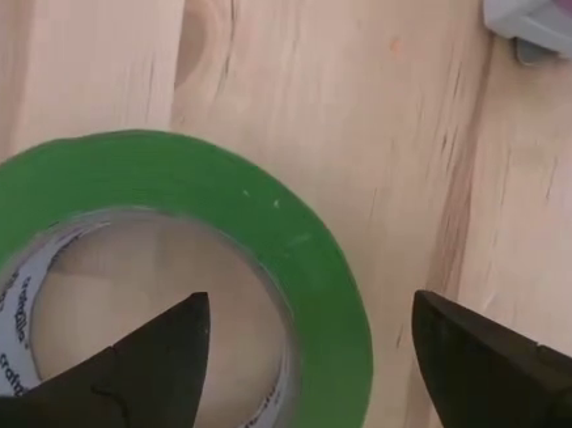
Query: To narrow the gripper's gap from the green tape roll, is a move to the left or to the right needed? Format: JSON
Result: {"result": "left"}
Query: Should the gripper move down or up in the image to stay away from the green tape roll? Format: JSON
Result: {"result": "down"}
